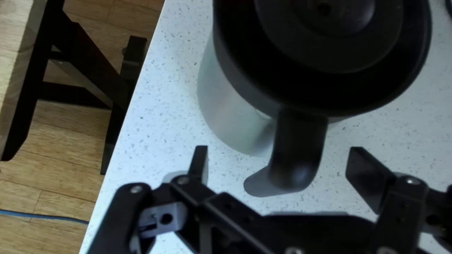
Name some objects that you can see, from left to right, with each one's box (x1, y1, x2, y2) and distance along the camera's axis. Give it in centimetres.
black stool: [1, 0, 147, 175]; 55.5 cm
black and silver mug: [197, 0, 432, 196]; 13.8 cm

